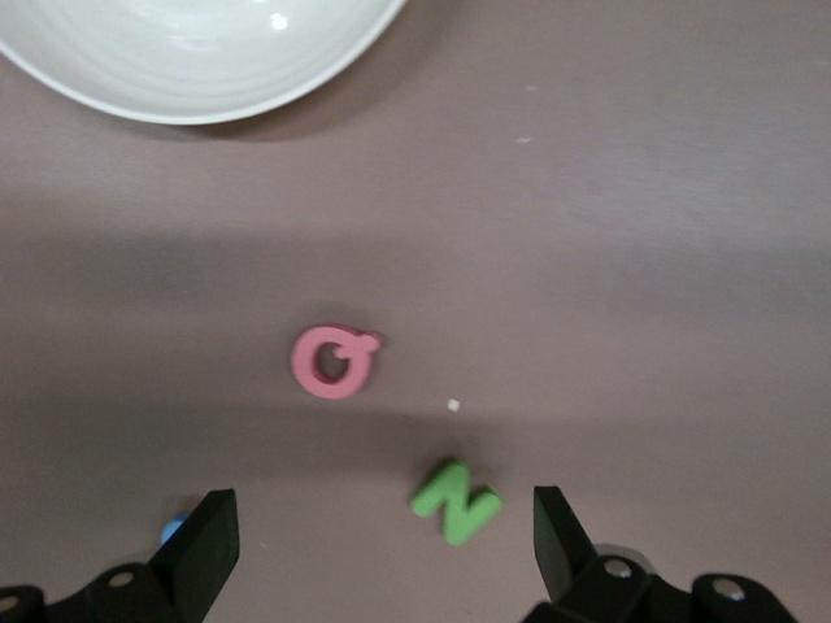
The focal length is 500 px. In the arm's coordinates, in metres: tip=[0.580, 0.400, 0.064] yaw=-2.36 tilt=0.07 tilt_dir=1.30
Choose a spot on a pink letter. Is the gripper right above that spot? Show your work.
Pink letter: at (356, 347)
Going straight down, the gripper lands at: (402, 423)
Gap right in the picture: about -0.019 m
Gap up in the picture: about 0.037 m
Picture right, in the arm's axes = (cos(yaw), sin(yaw)) = (cos(-2.36), sin(-2.36)) = (-0.710, -0.704)
Picture up, in the arm's axes = (-sin(yaw), cos(yaw)) = (0.704, -0.710)
Move = gap right * picture right + gap up * picture up = -0.019 * (-0.710, -0.704) + 0.037 * (0.704, -0.710) = (0.040, -0.013) m
Goal = tip + move = (0.580, 0.400) + (0.040, -0.013) = (0.620, 0.387) m
Length of the move = sqrt(0.040^2 + (-0.013)^2) = 0.042 m
Lined up (within 0.02 m)? 0.042 >= 0.02, so no
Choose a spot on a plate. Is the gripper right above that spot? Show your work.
Plate: at (160, 61)
Going straight down, the gripper lands at: (402, 423)
Gap right in the picture: about -0.092 m
Gap up in the picture: about 0.153 m
Picture right, in the arm's axes = (cos(yaw), sin(yaw)) = (cos(-2.36), sin(-2.36)) = (-0.710, -0.704)
Picture up, in the arm's axes = (-sin(yaw), cos(yaw)) = (0.704, -0.710)
Move = gap right * picture right + gap up * picture up = -0.092 * (-0.710, -0.704) + 0.153 * (0.704, -0.710) = (0.173, -0.044) m
Goal = tip + move = (0.580, 0.400) + (0.173, -0.044) = (0.753, 0.356) m
Length of the move = sqrt(0.173^2 + (-0.044)^2) = 0.179 m
Lined up (within 0.02 m)? 0.179 >= 0.02, so no
